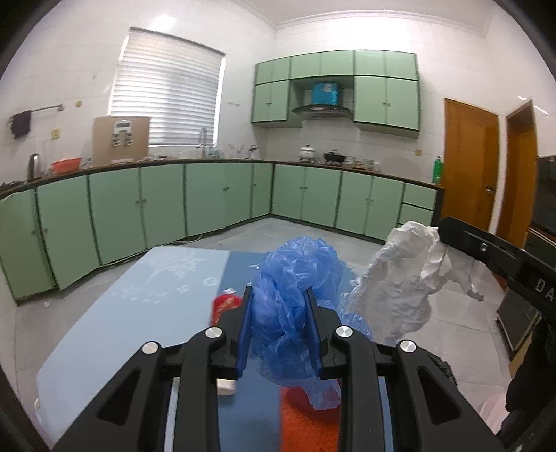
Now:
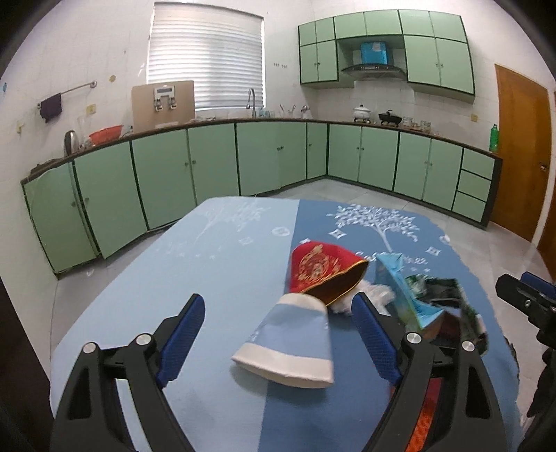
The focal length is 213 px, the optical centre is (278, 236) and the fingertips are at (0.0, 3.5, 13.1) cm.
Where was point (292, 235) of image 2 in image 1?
[219, 285]
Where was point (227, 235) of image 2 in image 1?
[169, 283]
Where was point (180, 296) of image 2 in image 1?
[134, 338]
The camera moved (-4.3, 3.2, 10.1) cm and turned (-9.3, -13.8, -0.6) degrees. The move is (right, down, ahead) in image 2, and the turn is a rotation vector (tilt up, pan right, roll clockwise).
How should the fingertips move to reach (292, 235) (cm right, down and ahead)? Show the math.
In image 1: (219, 285)
Lens distortion: too large to triangulate
Depth ≈ 37.6 cm
Right of the camera = (x - centre x) · depth / focal length = (292 - 278) · 37.6 / 213 = 2.5 cm
Down from the camera = (y - centre y) · depth / focal length = (235 - 236) · 37.6 / 213 = -0.2 cm
Offset = (right, down, depth) - fingertips = (2.5, -0.2, 37.6) - (0.0, 3.5, 13.1) = (2.5, -3.7, 24.5) cm
Is that point where the fingertips would close? no
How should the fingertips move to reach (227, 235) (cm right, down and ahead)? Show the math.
In image 1: (169, 283)
Lens distortion: too large to triangulate
Depth ≈ 38.0 cm
Right of the camera ≈ -9.3 cm
Down from the camera ≈ -0.1 cm
Offset = (right, down, depth) - fingertips = (-9.3, -0.1, 38.0) - (0.0, 3.5, 13.1) = (-9.3, -3.6, 24.9) cm
Is that point where the fingertips would close? no
